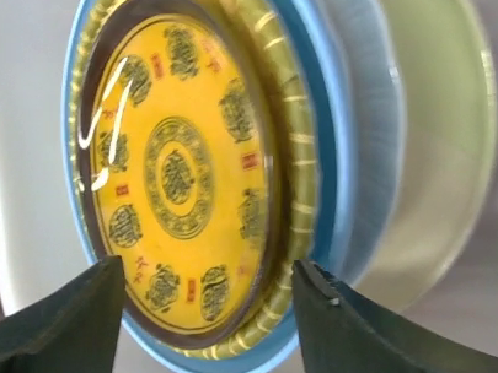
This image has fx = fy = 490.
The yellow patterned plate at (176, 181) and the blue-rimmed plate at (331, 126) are 9.0 centimetres apart.
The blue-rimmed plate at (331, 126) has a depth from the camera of 14.8 centimetres.
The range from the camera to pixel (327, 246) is 15.5 centimetres.
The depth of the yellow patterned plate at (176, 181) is 21.6 centimetres.
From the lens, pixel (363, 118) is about 16.3 centimetres away.
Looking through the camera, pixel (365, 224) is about 16.9 centimetres away.
